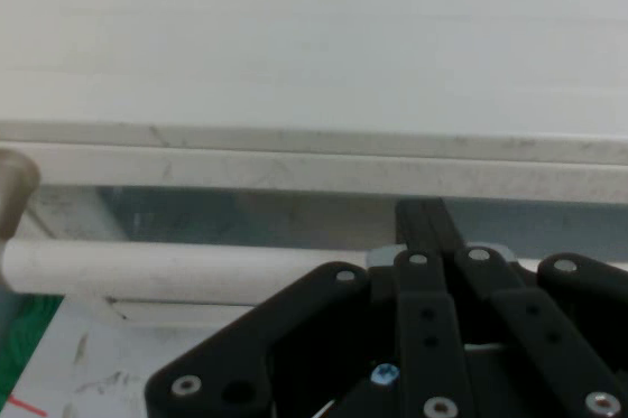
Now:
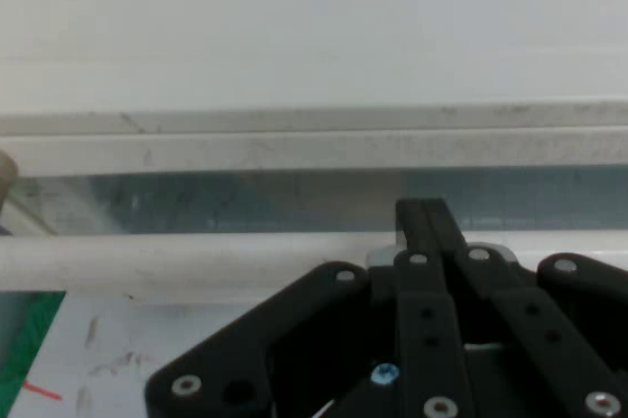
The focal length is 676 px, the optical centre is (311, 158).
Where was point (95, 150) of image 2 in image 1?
[118, 161]
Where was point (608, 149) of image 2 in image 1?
[606, 187]
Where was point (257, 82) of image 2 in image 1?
[280, 104]
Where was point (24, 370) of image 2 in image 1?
[6, 387]
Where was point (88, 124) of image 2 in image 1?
[115, 135]
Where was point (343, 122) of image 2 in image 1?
[359, 147]
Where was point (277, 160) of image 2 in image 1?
[291, 181]
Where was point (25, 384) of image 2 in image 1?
[10, 399]
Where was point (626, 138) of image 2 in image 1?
[624, 177]
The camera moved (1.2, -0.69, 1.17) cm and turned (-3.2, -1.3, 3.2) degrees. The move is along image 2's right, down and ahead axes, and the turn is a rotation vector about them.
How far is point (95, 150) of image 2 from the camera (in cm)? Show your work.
In image 1: (118, 161)
Lens distortion: small
Without the rotation = (118, 161) rotated by (3.2, 1.3, -3.2) degrees = (134, 134)
Disparity in x = 134 - 95 = 39 px
Pixels from centre = 134 - 311 = -177 px
Depth = (focal length · move right - pixels from centre · move ahead) / disparity = (676 · 1.2 - (-177) · 1.17) / 39 = (811.2 - (-207.09)) / 39 = 1018.29 / 39 = 26.1 cm
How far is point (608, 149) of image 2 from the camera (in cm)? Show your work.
In image 1: (606, 187)
Lens distortion: small
Without the rotation = (606, 187) rotated by (3.2, 1.3, -3.2) degrees = (625, 132)
Disparity in x = 625 - 608 = 17 px
Pixels from centre = 625 - 311 = 314 px
Depth = (focal length · move right - pixels from centre · move ahead) / disparity = (676 · 1.2 - 314 · 1.17) / 17 = (811.2 - 367.38) / 17 = 443.82 / 17 = 26.1 cm
